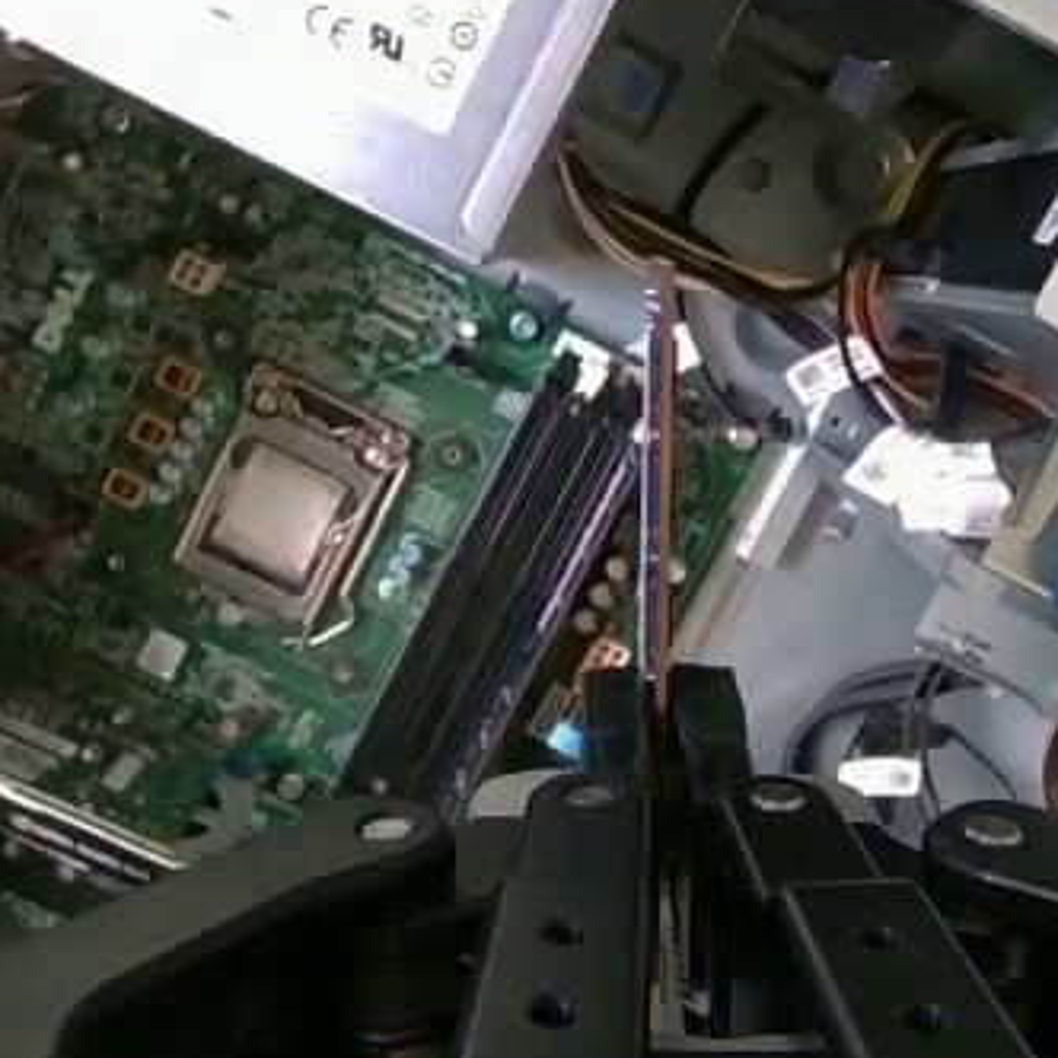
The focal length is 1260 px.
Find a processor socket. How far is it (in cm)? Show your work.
Position in the image: (291, 508)
Edge pixels: (242, 599), (340, 403)
Size in the image = sqrt((340 - 242)**2 + (599 - 403)**2) = 219 px
True size ~ 6.6 cm
Distance = focal length * true size / size in the image = 1260 * 6.6 / 219 = 38.0 cm
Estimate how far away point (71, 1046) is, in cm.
8.0
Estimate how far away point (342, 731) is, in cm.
38.4
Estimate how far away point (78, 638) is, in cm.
38.0
